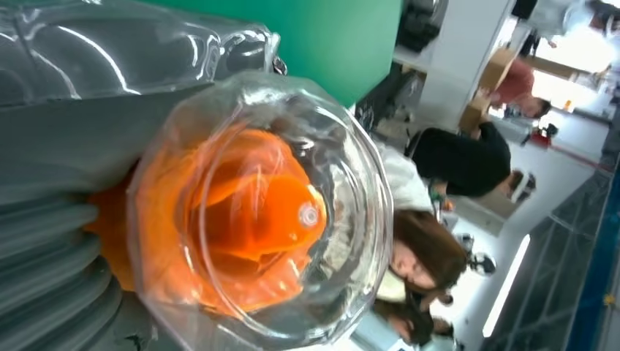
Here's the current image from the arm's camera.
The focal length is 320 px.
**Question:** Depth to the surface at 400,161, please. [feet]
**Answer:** 3.1

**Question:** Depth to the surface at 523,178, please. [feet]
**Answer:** 5.5

